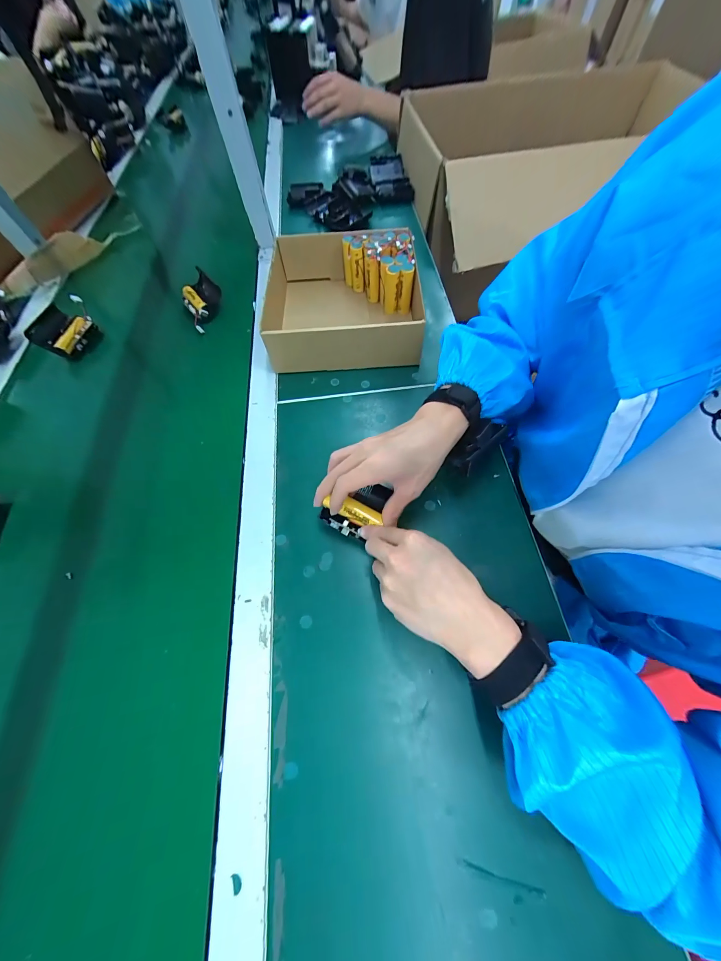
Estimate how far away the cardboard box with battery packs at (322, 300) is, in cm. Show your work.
Edges: (261, 310), (424, 309)
True size ≈ 26.3 cm
Apparent size = √((424 − 261)² + (310 − 309)²) = 163 px
Focal length ≈ 310 px
Depth = focal length × true size / apparent size = 310 × 26.3 / 163 = 50.0 cm
